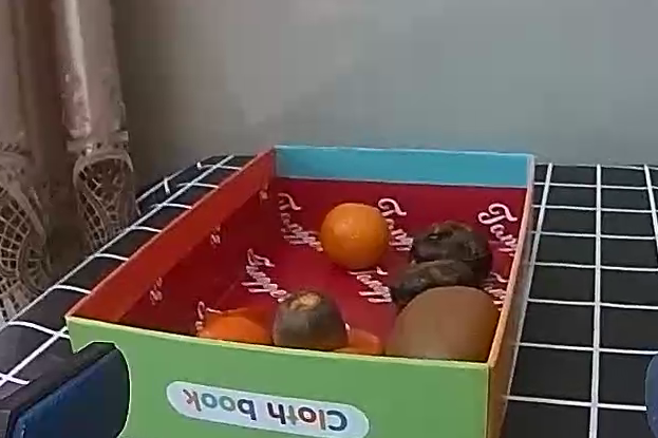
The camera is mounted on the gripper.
**Question:** The orange seen at (352,231) width? [cm] No need to be exact. Answer in a sentence.
**Answer:** The width across the orange seen at (352,231) works out to 4 cm.

**Question:** What distance is there between the dark brown fruit seen at (305,321) and the orange seen at (352,231)? [cm] No need to be exact. Answer in a sentence.
**Answer:** The straight-line distance between the dark brown fruit seen at (305,321) and the orange seen at (352,231) is 14 cm.

**Question:** Find the distance between the orange seen at (352,231) and the camera. [cm] No need to be exact. Answer in a sentence.
**Answer:** Relative to the camera, the orange seen at (352,231) sits at a depth of 45 cm.

**Question:** At what distance from the camera does the dark brown fruit seen at (305,321) appear? [cm] No need to be exact. Answer in a sentence.
**Answer:** In camera coordinates, the dark brown fruit seen at (305,321) has a depth of 31 cm.

